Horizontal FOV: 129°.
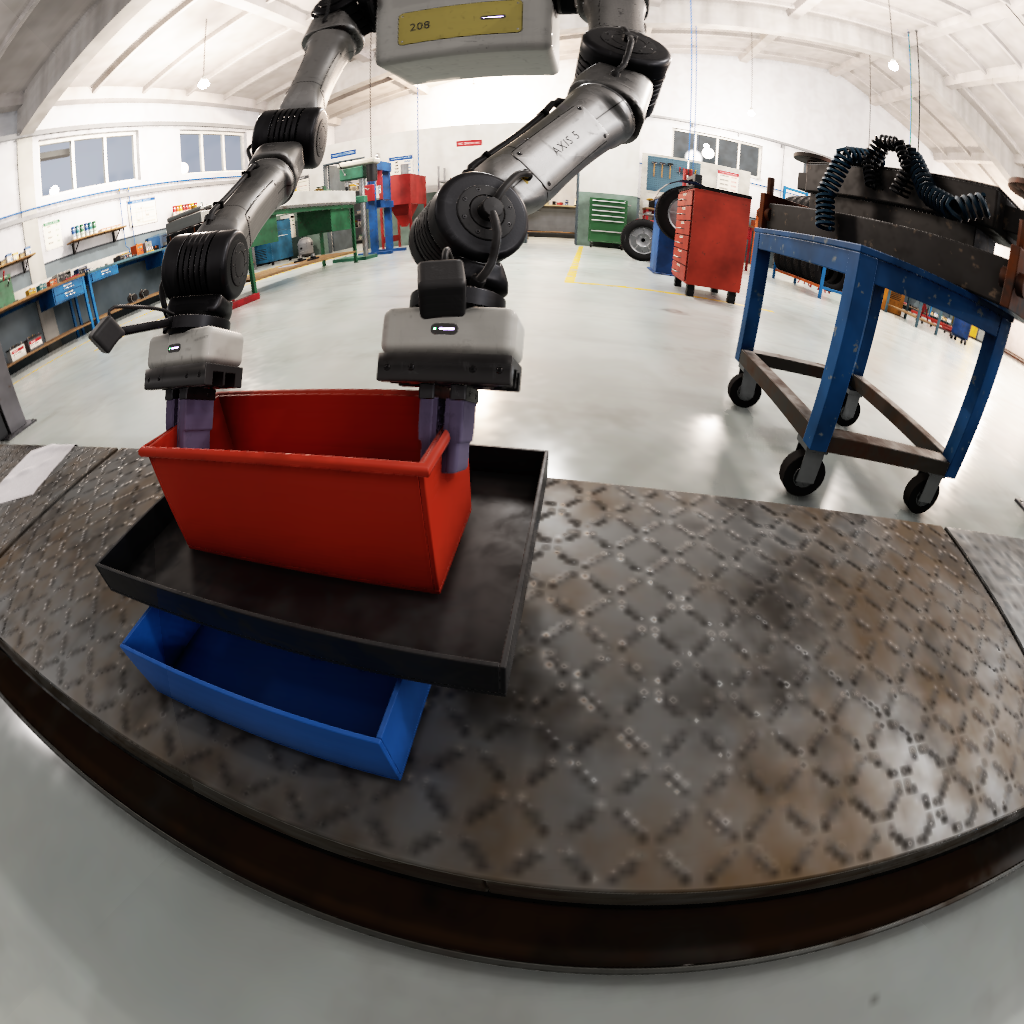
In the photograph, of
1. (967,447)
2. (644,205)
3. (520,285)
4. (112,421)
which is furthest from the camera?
(644,205)

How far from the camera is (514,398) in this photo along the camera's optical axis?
1.284 meters

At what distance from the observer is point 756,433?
3.796ft

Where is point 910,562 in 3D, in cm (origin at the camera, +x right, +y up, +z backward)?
(55.9, -7.1, -46.5)

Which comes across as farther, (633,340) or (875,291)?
(633,340)

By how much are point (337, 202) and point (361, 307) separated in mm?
3477

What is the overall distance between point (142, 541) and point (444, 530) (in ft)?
1.102

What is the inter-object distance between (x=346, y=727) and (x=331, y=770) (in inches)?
1.51

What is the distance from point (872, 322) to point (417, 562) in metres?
1.559

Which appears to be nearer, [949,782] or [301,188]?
[949,782]

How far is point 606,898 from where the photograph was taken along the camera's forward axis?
275 mm

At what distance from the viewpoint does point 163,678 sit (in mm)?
286

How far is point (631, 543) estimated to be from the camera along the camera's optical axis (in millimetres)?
505

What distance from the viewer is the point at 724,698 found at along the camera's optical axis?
0.340 meters

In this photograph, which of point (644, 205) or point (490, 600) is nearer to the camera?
point (490, 600)

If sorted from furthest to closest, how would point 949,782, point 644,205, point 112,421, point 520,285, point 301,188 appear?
point 301,188 > point 644,205 > point 520,285 > point 112,421 > point 949,782

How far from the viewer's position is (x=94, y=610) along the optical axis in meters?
0.383

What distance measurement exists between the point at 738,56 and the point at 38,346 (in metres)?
15.074

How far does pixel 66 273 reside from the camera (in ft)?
11.131

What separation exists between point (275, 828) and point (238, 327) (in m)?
2.972

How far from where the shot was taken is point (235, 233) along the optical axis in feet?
1.025

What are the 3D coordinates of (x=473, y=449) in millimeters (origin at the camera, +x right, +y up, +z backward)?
(-40, 65, -469)

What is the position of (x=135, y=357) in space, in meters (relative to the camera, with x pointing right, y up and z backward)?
(-2.501, 1.026, -2.179)
